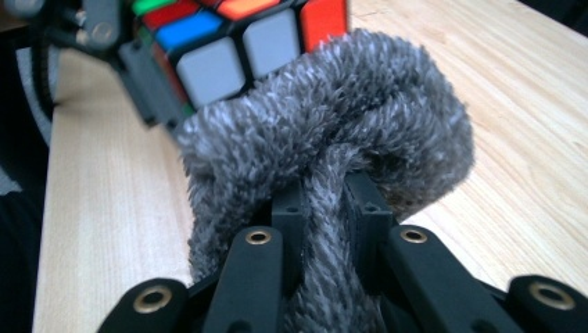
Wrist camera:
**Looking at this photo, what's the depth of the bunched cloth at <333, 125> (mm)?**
85 mm.

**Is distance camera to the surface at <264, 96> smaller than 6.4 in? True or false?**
true

